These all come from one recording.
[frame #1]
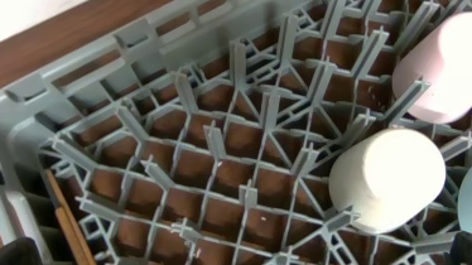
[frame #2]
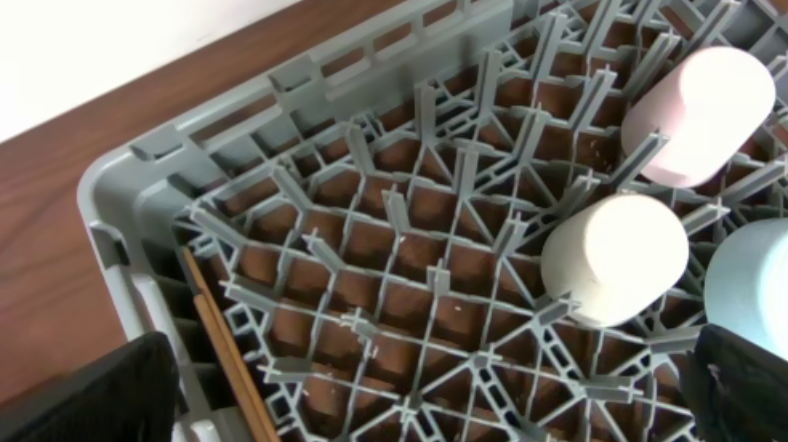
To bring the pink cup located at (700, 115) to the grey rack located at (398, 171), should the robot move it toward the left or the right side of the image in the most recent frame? left
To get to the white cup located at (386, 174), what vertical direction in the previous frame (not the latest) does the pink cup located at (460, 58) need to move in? down
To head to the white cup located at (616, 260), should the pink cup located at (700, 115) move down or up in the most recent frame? down
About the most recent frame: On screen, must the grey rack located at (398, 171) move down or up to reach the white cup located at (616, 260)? down
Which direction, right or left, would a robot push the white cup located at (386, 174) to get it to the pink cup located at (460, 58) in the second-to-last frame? right
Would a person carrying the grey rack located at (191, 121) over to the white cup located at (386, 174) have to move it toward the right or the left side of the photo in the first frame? right
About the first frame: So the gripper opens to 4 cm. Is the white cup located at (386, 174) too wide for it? yes
